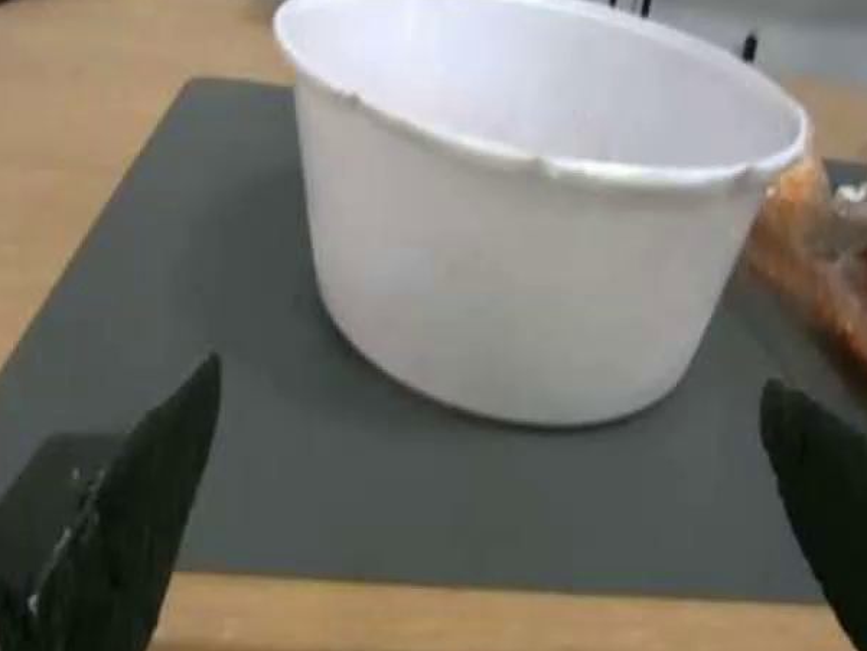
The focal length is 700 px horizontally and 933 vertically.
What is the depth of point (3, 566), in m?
0.078
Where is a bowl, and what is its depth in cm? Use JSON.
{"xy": [550, 210], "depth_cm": 23.1}
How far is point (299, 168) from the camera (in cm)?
43.8
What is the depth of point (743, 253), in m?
0.425
